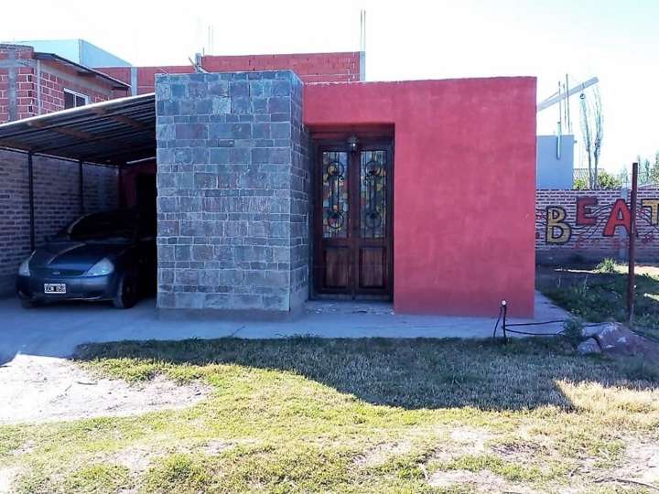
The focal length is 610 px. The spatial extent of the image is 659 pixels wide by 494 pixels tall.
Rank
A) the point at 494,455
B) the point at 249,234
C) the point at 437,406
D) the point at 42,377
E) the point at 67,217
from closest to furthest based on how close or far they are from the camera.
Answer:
the point at 494,455, the point at 437,406, the point at 42,377, the point at 249,234, the point at 67,217

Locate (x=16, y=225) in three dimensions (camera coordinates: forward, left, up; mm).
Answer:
(10312, 5292, 363)

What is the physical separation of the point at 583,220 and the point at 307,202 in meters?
11.8

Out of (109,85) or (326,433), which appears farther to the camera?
(109,85)

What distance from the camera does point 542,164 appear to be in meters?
22.1

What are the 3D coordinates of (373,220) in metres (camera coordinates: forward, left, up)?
(9.26, -0.67, 0.40)

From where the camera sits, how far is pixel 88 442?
4262mm

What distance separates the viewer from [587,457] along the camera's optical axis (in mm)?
3957

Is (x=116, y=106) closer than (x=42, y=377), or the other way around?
(x=42, y=377)

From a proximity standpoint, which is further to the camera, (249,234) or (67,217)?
(67,217)

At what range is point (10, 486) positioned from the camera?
362 centimetres

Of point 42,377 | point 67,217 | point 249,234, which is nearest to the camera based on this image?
point 42,377

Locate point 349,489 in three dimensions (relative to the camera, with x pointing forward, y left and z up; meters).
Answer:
(3.53, -0.11, -1.40)

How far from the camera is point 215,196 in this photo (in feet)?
26.5

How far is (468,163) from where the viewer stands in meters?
8.27

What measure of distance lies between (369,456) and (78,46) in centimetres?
1894

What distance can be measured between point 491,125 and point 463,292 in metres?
2.28

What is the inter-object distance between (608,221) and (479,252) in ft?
37.1

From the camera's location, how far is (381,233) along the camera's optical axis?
9242 mm

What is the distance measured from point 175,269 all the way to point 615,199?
562 inches

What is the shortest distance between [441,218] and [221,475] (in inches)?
216

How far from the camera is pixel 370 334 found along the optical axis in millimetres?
7367

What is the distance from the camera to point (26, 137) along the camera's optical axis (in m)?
9.39
